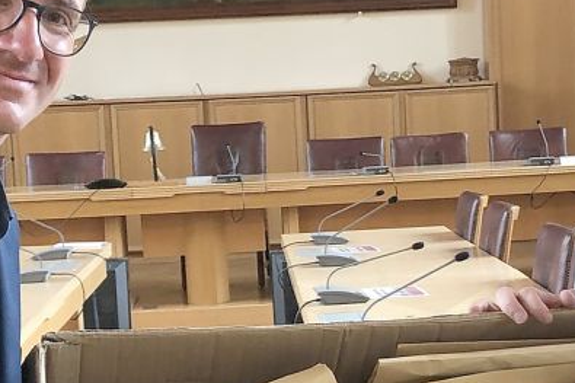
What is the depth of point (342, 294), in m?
3.971
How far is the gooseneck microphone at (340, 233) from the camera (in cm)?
475.8
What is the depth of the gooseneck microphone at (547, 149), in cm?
732.4
